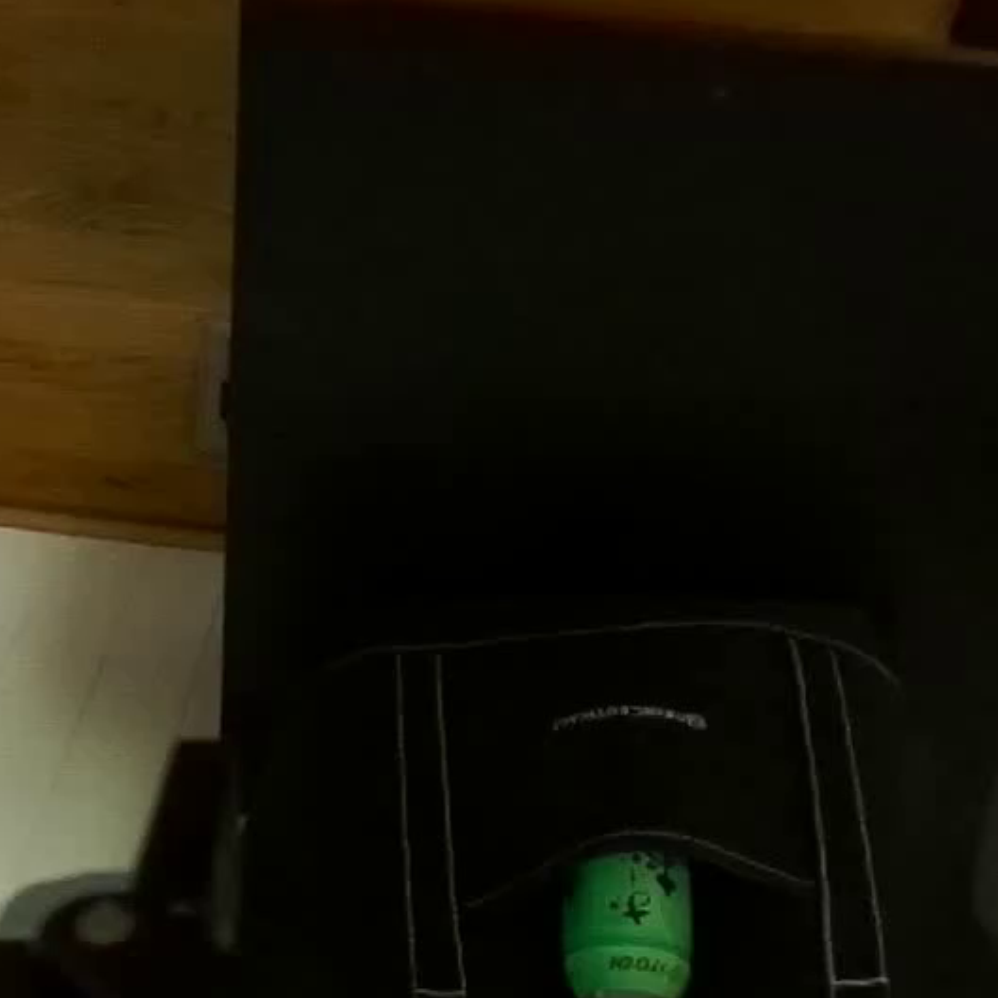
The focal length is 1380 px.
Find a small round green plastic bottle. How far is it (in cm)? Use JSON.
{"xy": [629, 891], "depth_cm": 69.3}
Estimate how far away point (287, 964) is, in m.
0.719
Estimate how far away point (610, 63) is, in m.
0.699
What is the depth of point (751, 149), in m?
0.719
